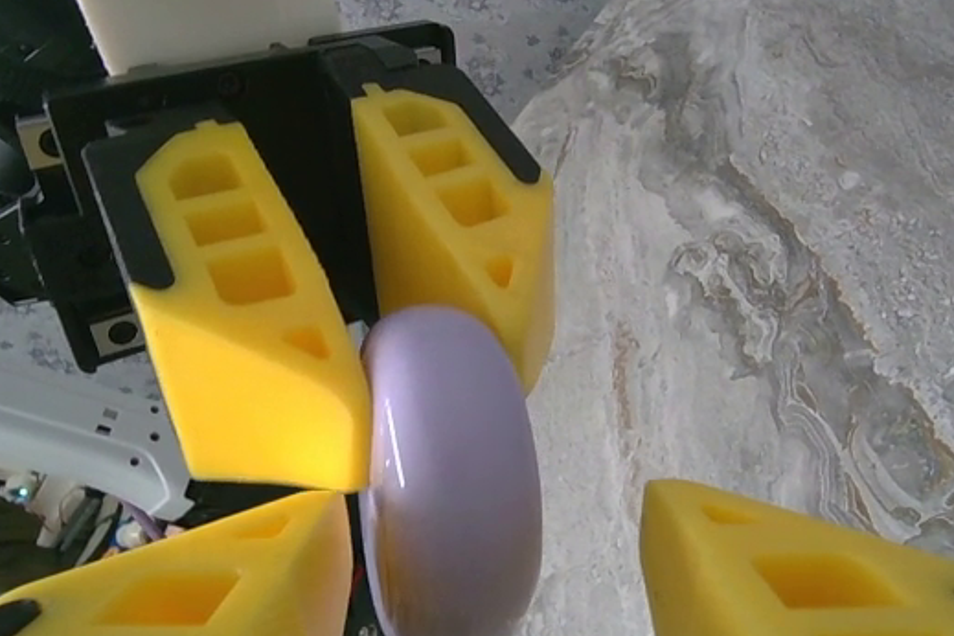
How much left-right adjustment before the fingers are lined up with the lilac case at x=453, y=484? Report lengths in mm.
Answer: left: 5 mm
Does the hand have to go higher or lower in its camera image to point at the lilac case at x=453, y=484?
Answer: up
